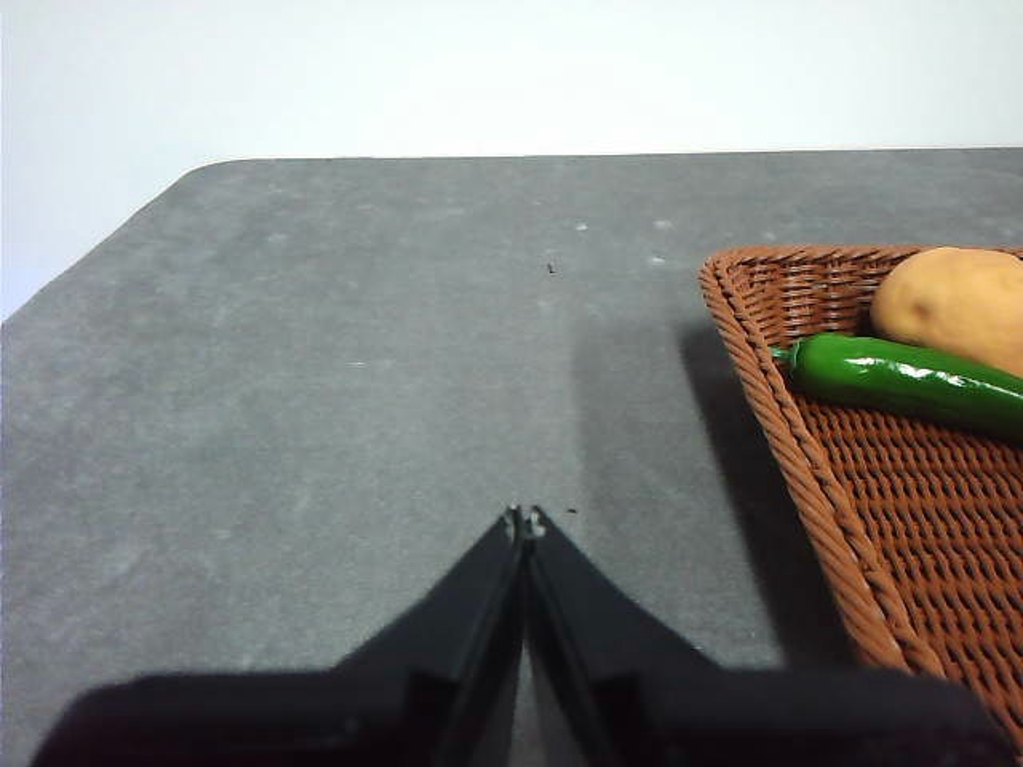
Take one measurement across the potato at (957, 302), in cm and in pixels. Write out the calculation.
Actual span ≈ 5.0 cm
Edge pixels: (943, 350), (973, 250)
Span in the image = √((973 − 943)² + (350 − 250)²) = 104 px
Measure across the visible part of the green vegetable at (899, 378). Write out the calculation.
Actual span ≈ 3.2 cm
Edge pixels: (893, 412), (907, 345)
Span in the image = √((907 − 893)² + (412 − 345)²) = 68 px
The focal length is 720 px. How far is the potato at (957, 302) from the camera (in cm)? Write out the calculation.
Depth = focal length × actual span ÷ span in the image = 720 × 5.0 ÷ 104 = 34.6 cm
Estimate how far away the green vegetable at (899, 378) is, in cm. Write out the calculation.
Depth = focal length × actual span ÷ span in the image = 720 × 3.2 ÷ 68 = 33.9 cm
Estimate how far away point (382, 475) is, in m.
0.33
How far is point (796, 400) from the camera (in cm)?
35.7
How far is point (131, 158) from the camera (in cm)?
73.0
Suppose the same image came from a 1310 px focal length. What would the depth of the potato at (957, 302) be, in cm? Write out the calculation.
Depth = focal length × actual span ÷ span in the image = 1310 × 5.0 ÷ 104 = 63.0 cm
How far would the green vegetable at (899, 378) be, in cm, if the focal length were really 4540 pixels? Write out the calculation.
Depth = focal length × actual span ÷ span in the image = 4540 × 3.2 ÷ 68 = 213.6 cm
